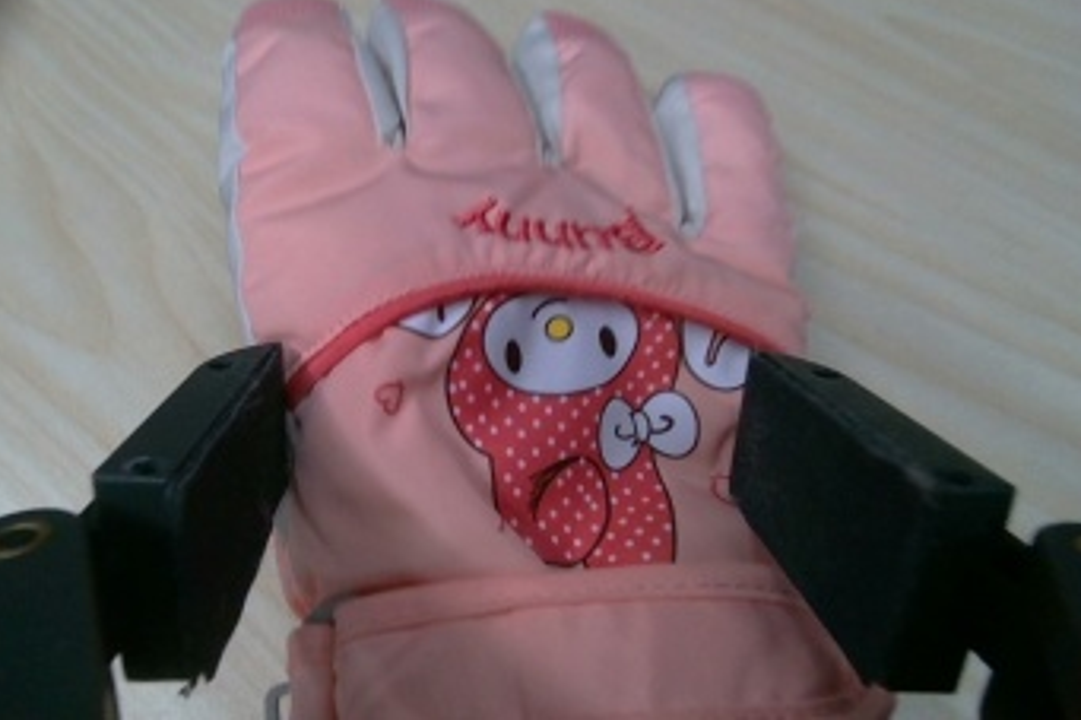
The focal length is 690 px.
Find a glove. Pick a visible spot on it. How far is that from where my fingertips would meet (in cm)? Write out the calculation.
Where the fingertips would meet: pixel (497, 379), depth ≈ 11.2 cm
Glove: pixel (511, 233), depth ≈ 9.7 cm
Forward = object depth - fingertip depth = 9.7 - 11.2 = -1.5 cm
Right of the fingertips ≈ 0.1 cm
Down from the fingertips ≈ -2.1 cm
Straight-line distance = √(forward² + right² + down²) = √((-1.5)² + 0.1² + (-2.1)²) = 2.6 cm
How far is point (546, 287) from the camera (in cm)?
9.4
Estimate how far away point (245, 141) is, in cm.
11.2
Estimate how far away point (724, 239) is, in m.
0.108
